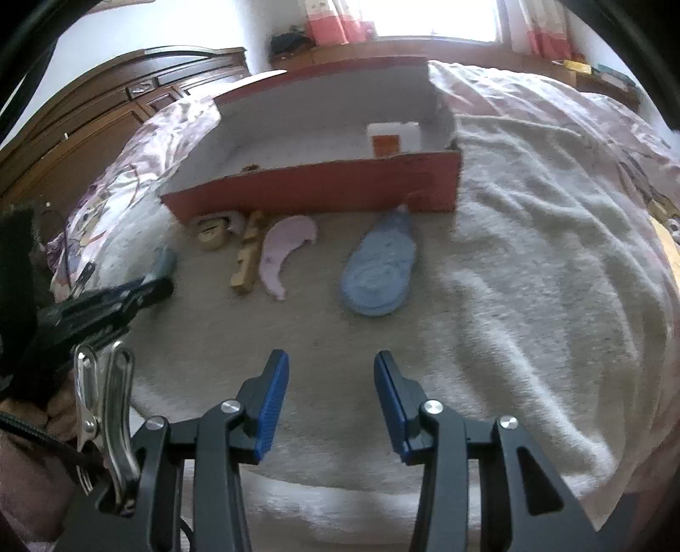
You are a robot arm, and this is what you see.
**Depth of the spot at 412,487 from the viewer in centimeters?**
9.5

**Depth reading at the spot at 510,266 in centimeters?**
14.0

**Quick check: how far is the spot at 510,266 from the spot at 315,123 in centimeters?**
27.7

**Range to the spot at 458,419 in centimeters?**
6.8

**Out of the spot at 315,123 and the spot at 437,226, which is closer in?**
spot at 437,226

**depth from camera for the spot at 304,391
In centimeters, please.**
13.5

**If I'm looking through this camera, how far away is the spot at 514,324 in centimeters?**
12.2

**How much is the distance from the spot at 412,487 to the spot at 437,226 in centimeters?**
16.3

